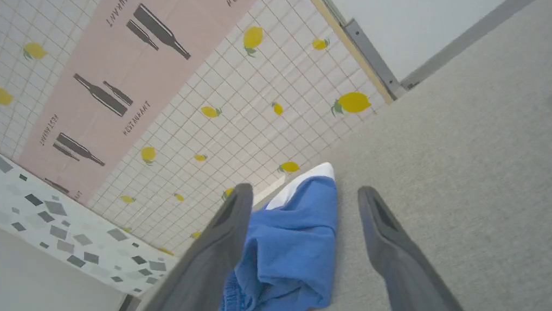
Please determine whether the surface at column 9, row 170 is closer to the camera than the surface at column 51, row 91. Return JSON. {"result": false}
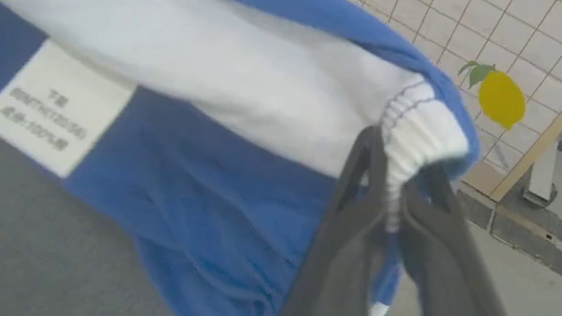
Please determine whether the surface at column 453, row 13 is closer to the camera than the surface at column 92, row 274. Return JSON. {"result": false}
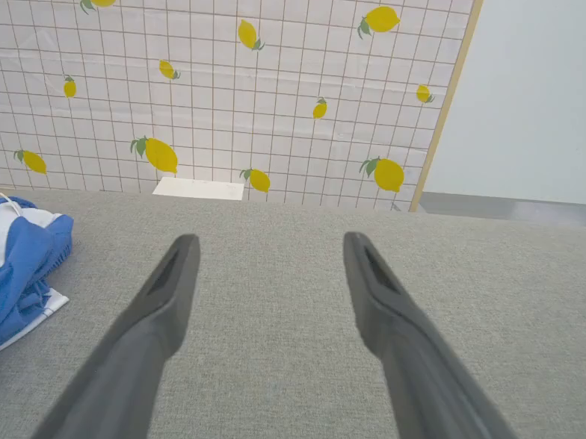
Please determine whether the surface at column 572, row 240 is closer to the camera than the surface at column 276, row 89. Return JSON. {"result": true}
